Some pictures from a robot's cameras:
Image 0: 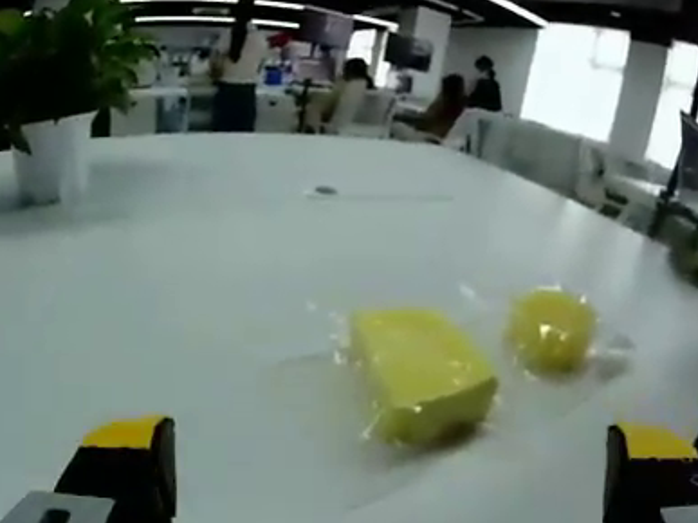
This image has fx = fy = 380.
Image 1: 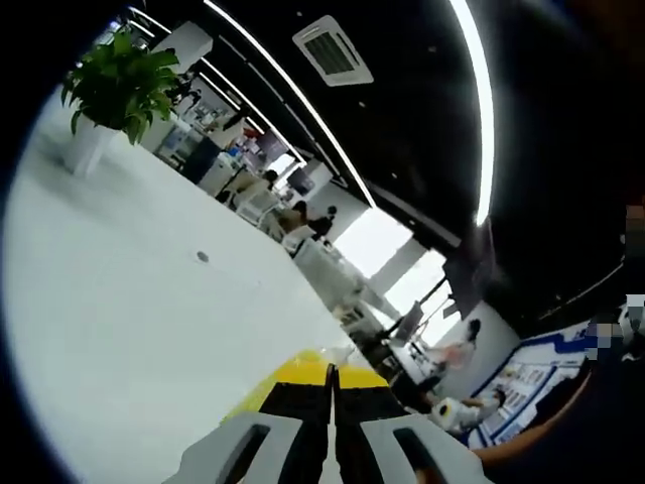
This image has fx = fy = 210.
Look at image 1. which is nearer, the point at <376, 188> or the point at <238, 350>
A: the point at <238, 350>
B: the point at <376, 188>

A

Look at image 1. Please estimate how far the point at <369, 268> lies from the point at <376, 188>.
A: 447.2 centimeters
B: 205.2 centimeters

B

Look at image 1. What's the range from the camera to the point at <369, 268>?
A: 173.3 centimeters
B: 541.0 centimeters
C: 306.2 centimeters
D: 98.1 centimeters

B

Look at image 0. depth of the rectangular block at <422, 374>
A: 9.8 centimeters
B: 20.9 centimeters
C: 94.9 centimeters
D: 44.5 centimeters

B

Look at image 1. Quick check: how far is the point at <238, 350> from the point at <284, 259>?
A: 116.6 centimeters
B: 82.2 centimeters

B

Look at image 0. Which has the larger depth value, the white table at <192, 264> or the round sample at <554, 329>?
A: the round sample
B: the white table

B

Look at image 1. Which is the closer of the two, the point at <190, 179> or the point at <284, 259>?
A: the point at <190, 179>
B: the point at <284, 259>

B

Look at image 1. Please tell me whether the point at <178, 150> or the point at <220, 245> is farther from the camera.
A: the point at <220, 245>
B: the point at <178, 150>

B

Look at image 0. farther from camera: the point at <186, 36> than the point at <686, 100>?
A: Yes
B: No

A

